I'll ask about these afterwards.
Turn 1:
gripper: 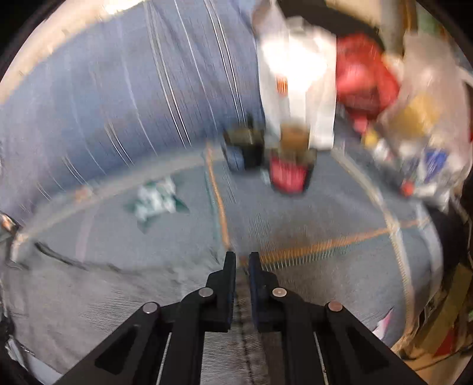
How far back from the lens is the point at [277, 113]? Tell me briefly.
Estimated at 309 mm.
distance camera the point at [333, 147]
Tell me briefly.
Estimated at 311 mm.
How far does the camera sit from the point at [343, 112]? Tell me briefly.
Roughly 316 mm.
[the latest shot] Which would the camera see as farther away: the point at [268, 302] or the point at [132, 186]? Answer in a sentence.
It's the point at [132, 186].
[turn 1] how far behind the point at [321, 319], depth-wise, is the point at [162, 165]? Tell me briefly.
Looks like 275 mm.
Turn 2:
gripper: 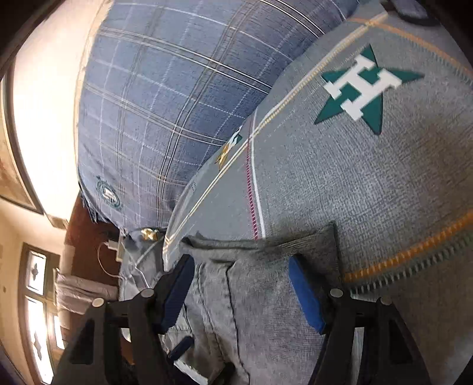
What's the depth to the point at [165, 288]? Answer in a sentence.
I'd say 81 mm.
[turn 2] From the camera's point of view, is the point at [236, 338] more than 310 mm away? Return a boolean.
false
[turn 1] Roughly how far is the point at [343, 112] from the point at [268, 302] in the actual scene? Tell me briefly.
Best guess: 410 mm.
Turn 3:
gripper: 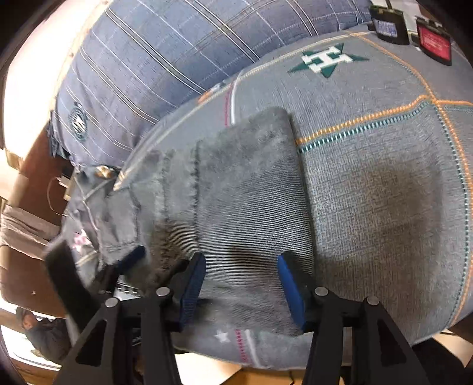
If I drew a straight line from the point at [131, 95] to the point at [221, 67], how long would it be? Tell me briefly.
297 mm or so.
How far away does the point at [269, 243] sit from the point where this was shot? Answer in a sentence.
The camera is 138 mm from the point at [269, 243].
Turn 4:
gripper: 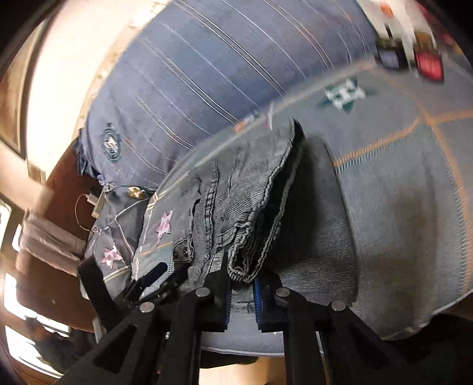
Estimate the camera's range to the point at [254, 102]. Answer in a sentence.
The depth is 486 mm.
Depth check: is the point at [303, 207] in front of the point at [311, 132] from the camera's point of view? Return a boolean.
true
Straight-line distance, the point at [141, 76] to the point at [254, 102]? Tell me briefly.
Estimated: 368 mm.
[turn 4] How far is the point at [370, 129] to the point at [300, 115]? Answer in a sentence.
They're about 152 mm apart.
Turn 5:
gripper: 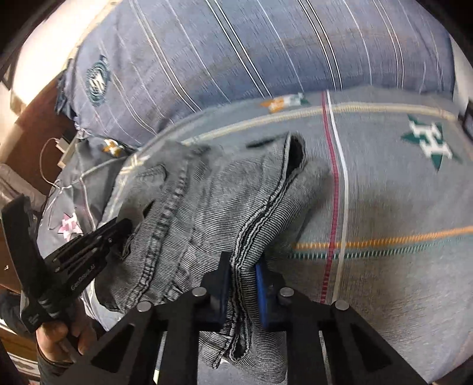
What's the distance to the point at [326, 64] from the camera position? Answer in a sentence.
It's 274 mm away.
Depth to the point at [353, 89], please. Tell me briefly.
Roughly 266 mm.
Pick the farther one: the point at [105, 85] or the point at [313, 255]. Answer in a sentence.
The point at [105, 85] is further.
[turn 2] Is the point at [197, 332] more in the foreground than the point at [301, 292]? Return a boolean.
false
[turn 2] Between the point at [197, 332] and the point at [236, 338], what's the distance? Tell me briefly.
Looks like 88 mm.
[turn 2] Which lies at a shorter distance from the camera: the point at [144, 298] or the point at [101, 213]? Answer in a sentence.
The point at [144, 298] is closer to the camera.
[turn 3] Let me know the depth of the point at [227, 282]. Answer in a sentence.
I'd estimate 149 mm.
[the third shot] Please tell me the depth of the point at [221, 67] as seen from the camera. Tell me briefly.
379 mm.
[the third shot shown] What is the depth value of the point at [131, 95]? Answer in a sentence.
I'd say 419 mm.
